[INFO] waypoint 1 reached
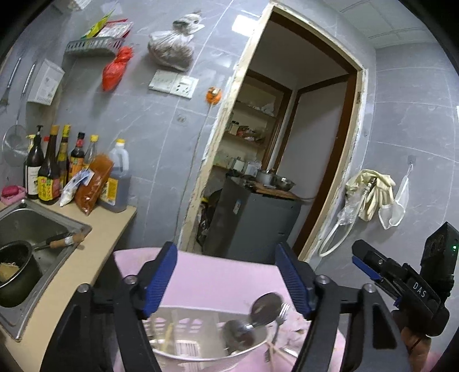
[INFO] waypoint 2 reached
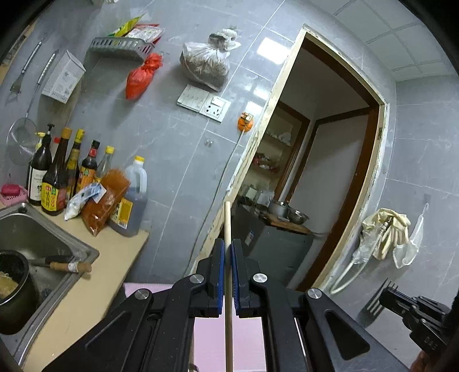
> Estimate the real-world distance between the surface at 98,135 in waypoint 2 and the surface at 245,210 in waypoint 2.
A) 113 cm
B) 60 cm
A
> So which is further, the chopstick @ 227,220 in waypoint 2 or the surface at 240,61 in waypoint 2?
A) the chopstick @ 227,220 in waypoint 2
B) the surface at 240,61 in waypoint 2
B
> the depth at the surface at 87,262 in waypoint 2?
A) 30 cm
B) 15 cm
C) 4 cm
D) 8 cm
A
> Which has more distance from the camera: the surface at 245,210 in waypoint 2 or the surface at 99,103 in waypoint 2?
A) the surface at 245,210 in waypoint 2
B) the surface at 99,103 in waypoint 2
A
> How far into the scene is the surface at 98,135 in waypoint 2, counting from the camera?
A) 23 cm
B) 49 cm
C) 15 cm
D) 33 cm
B
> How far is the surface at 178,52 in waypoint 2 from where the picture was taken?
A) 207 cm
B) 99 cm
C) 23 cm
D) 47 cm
D
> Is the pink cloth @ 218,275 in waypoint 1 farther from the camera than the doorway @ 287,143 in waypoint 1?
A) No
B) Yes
A
